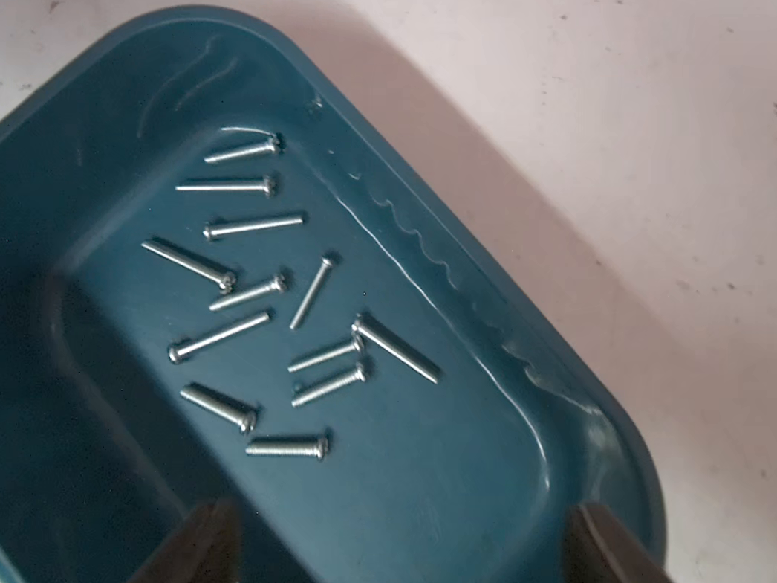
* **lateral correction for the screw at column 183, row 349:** Left.
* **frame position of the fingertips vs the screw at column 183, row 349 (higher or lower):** Lower.
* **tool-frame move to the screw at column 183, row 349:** 98 mm to the left, 42 mm down, 108 mm forward.
